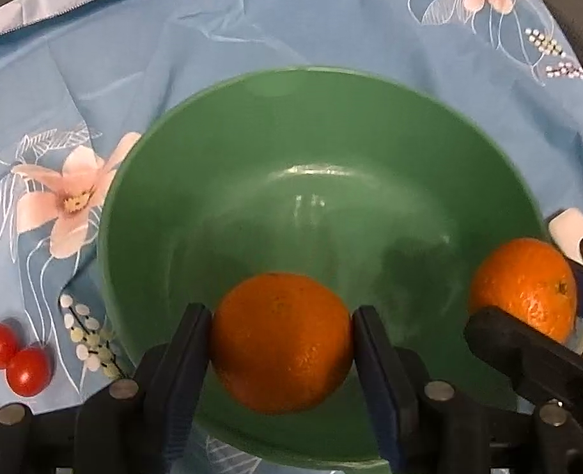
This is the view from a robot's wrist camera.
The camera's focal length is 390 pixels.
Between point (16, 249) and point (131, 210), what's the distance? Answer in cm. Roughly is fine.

11 cm

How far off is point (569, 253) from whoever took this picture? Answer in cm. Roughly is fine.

24 cm

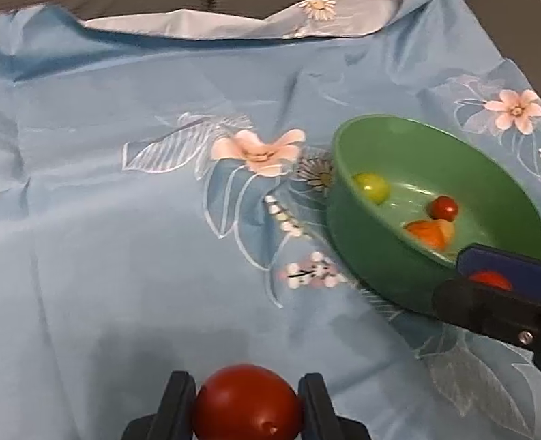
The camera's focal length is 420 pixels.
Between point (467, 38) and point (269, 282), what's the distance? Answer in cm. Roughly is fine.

71 cm

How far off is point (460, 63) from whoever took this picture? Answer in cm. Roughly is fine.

73 cm

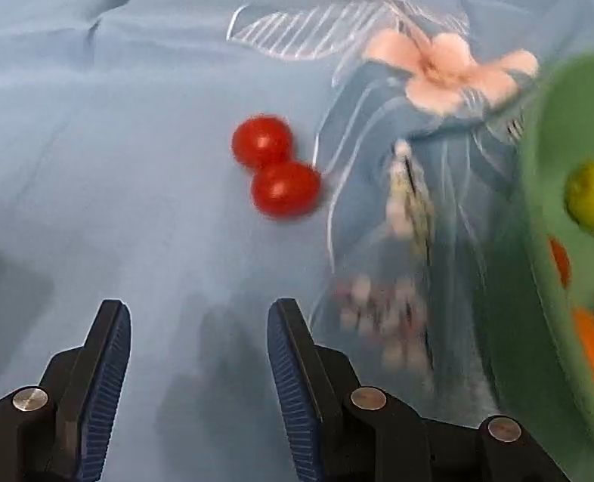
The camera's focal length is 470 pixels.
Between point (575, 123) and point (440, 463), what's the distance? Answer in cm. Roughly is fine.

17 cm

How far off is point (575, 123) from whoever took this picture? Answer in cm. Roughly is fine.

18 cm

